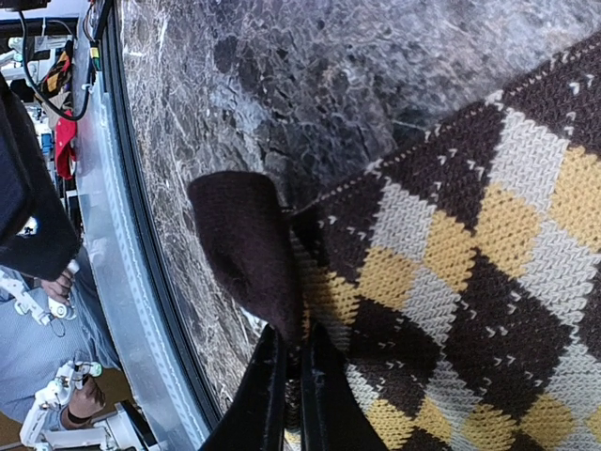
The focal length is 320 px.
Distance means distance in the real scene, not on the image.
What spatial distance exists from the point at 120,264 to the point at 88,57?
0.29 m

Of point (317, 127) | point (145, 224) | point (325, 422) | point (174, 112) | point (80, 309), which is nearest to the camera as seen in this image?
point (325, 422)

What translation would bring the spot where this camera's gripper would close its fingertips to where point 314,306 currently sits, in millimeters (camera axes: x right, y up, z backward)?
(5, 10, 4)

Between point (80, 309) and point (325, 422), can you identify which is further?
point (80, 309)

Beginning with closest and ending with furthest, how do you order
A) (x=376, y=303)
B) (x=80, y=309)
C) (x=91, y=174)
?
(x=376, y=303), (x=91, y=174), (x=80, y=309)

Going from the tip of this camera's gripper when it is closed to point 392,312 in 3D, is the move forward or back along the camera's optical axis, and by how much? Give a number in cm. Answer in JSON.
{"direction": "back", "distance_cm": 1.7}

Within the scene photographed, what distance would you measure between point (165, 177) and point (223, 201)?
127 millimetres

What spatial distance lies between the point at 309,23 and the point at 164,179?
130mm

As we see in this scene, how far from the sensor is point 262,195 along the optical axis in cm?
6.8

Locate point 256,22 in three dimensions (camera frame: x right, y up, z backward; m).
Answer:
(-0.012, 0.071, -0.097)

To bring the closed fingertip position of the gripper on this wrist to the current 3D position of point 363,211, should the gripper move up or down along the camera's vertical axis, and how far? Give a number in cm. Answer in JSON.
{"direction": "up", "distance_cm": 3.3}

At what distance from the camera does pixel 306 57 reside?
8.4 centimetres

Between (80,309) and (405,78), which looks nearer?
(405,78)

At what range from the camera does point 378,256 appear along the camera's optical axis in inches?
2.46

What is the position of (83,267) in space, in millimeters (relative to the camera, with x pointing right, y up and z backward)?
(-630, -124, -833)

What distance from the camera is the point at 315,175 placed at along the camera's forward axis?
3.57 inches

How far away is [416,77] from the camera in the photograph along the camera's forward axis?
0.06 metres

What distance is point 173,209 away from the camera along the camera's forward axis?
0.579ft

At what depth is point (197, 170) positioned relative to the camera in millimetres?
144

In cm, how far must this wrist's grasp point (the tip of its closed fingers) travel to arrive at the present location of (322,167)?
4.8

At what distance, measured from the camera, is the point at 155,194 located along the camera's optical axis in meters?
0.20

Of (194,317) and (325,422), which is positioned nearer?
(325,422)

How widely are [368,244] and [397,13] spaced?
0.05 meters

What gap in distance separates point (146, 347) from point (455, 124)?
1.143ft

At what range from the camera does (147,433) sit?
1.825 ft

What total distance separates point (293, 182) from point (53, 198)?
0.07 metres

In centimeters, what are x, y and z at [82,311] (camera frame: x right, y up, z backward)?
(-63.7, -25.9, -81.8)
